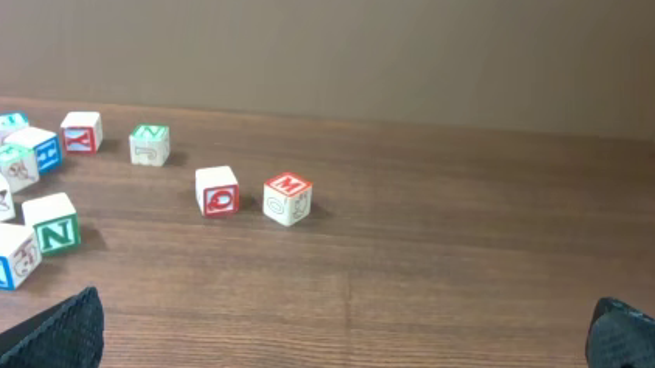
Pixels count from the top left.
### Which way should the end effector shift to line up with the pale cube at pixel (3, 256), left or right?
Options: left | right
left

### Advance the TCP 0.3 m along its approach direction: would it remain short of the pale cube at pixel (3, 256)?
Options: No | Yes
No

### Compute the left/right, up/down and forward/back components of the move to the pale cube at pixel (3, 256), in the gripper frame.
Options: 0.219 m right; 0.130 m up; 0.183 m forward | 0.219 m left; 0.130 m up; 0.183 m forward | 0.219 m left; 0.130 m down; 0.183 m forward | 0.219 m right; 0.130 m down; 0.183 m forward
0.219 m left; 0.130 m down; 0.183 m forward

